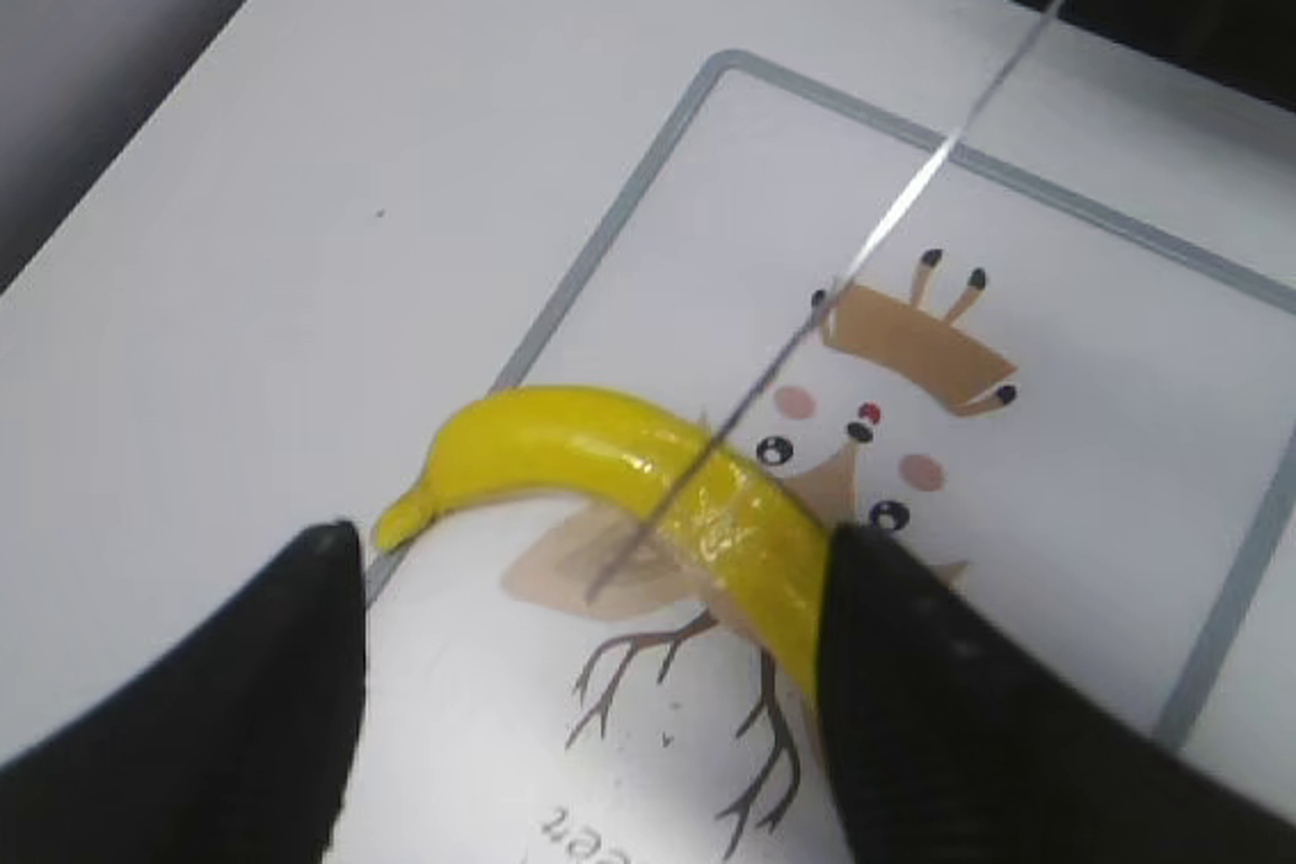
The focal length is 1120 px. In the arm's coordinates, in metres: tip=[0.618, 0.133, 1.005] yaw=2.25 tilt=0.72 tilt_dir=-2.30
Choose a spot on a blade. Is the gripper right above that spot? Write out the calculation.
Blade: pixel (842, 289)
Where the gripper would land: (686, 681)
Gap right in the image ≈ 0.052 m
Gap up in the image ≈ 0.116 m
Image right, in the arm's axes = (cos(yaw), sin(yaw)) = (cos(2.25), sin(2.25)) = (-0.628, 0.778)
Image up, in the arm's axes = (-sin(yaw), cos(yaw)) = (-0.778, -0.628)
Move = gap right × image right + gap up × image up = 0.052 × (-0.628, 0.778) + 0.116 × (-0.778, -0.628) = (-0.123, -0.032) m
Target = tip + move = (0.618, 0.133) + (-0.123, -0.032) = (0.495, 0.101) m
Distance to move = √((-0.123)² + (-0.032)²) = 0.127 m
Lined up (within 0.02 m)? 0.127 ≥ 0.02, so no
